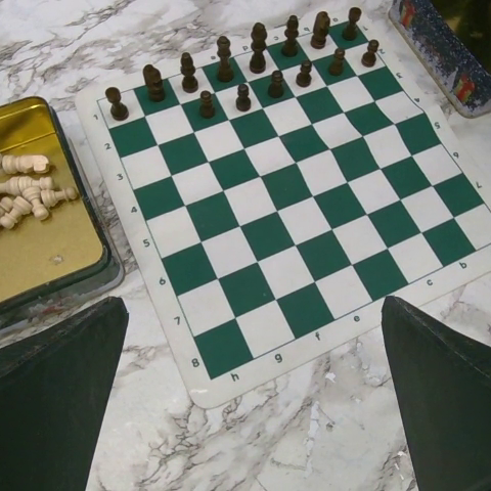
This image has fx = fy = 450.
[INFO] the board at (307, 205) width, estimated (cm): 33
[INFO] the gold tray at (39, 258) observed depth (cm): 37
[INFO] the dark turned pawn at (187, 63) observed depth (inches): 16
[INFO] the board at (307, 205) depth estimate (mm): 409
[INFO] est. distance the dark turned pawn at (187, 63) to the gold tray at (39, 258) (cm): 22
